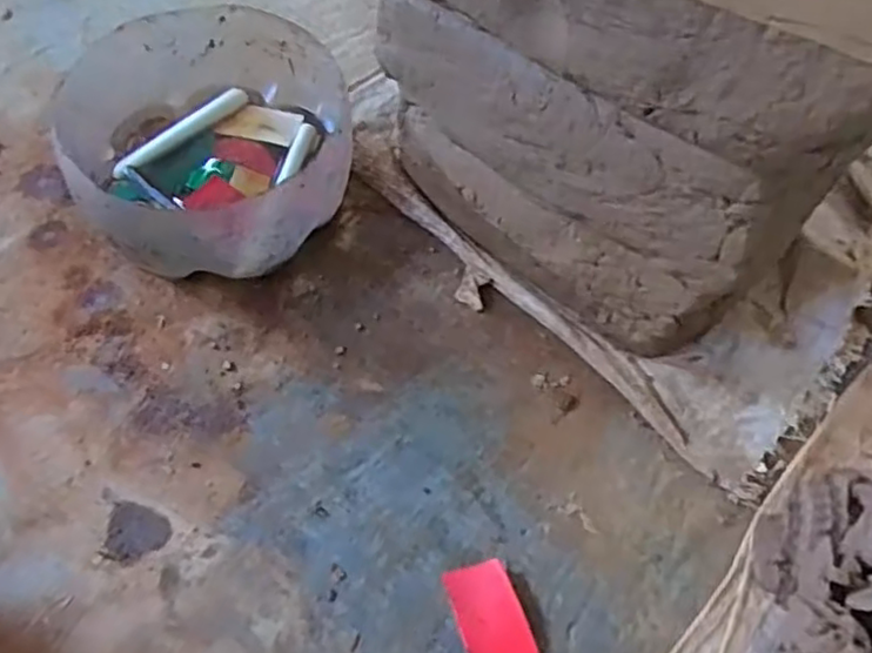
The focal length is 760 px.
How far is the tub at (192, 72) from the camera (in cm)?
67.2
